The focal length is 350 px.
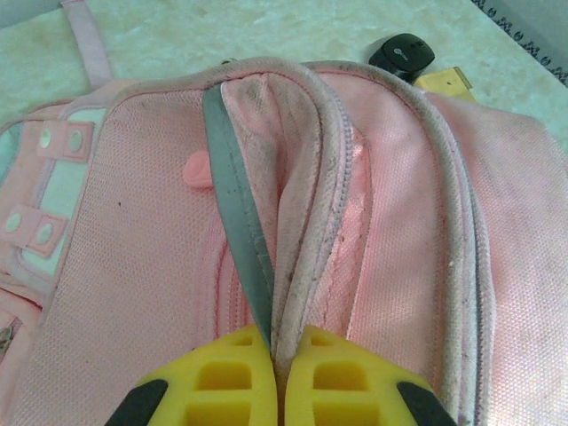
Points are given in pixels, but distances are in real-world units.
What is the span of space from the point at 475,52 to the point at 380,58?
0.552 ft

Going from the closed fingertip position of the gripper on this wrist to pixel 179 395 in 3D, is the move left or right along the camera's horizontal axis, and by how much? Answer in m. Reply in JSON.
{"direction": "left", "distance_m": 0.018}

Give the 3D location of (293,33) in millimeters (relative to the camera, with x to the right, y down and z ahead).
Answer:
(20, -237, 450)

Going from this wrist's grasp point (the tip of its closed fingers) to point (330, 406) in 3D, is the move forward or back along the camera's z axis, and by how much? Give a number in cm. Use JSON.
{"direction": "back", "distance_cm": 3.5}

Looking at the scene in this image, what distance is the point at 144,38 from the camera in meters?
0.413

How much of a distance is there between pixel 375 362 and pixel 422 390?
11 mm

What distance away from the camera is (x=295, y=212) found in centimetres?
8.7

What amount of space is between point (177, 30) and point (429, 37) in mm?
341

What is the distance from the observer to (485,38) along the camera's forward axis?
500 millimetres

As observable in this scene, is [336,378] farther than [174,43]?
No

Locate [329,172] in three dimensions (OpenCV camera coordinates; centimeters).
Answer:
(1.3, -1.1, 8.5)

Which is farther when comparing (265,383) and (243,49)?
(243,49)

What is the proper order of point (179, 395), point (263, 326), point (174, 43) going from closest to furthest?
point (179, 395) → point (263, 326) → point (174, 43)

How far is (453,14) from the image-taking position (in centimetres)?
50.8

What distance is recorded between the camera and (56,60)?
385mm

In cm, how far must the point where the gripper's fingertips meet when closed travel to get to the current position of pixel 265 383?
3.1

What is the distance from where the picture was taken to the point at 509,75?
1.576 ft

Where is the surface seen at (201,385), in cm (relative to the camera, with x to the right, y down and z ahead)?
(-1.5, 3.3, 6.7)

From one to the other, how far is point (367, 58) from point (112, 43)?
1.033 ft

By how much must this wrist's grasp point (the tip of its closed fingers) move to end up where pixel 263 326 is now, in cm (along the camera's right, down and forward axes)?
(-0.5, -0.7, -0.7)

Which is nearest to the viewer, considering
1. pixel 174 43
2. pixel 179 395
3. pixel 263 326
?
pixel 179 395

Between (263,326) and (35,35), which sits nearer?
(263,326)

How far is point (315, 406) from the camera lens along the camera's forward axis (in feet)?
0.189

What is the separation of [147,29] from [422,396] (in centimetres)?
47.7

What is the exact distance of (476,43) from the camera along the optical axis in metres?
0.494

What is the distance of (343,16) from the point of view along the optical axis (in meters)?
0.474
